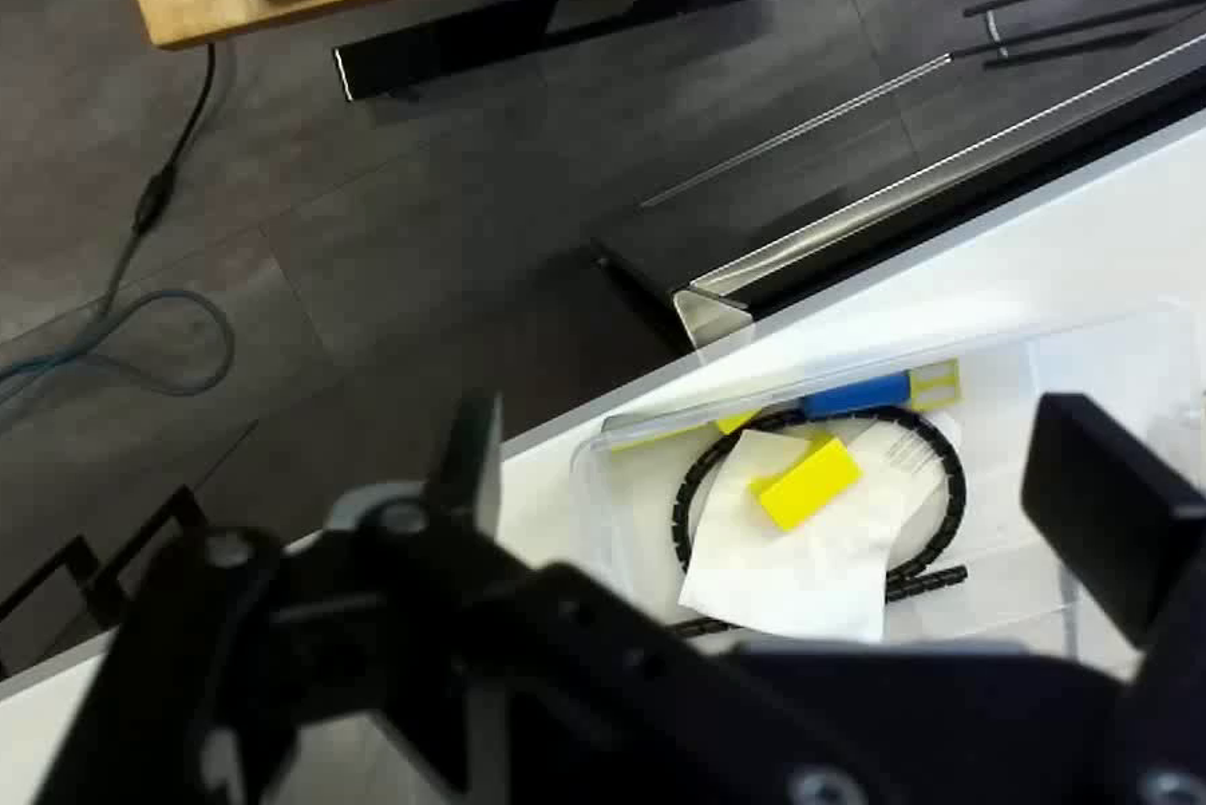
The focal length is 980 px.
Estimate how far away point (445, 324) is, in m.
1.474
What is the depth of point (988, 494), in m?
0.635
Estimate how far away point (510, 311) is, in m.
1.481
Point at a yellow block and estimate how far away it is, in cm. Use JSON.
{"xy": [798, 492], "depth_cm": 59.1}
